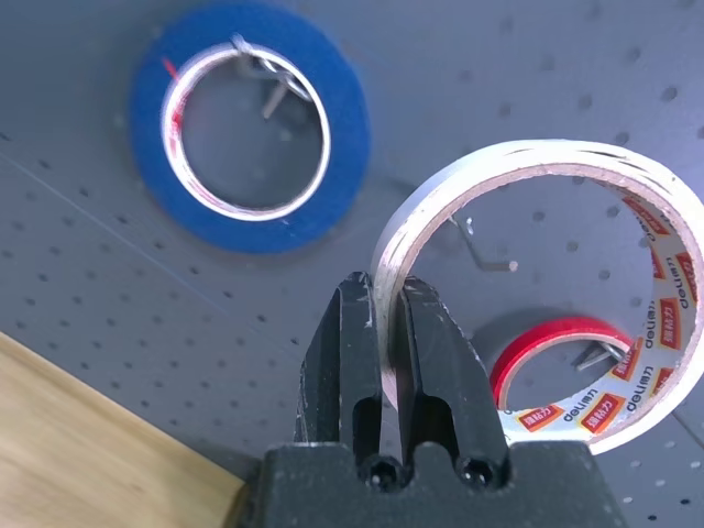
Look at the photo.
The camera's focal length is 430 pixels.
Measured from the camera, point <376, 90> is 20.3 centimetres away.
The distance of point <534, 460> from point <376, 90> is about 18.0 centimetres.
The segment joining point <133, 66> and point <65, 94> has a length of 4.3 centimetres.
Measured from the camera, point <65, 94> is 22.3 centimetres away.
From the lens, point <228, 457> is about 31.3 centimetres away.
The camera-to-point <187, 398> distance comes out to 29.5 centimetres.
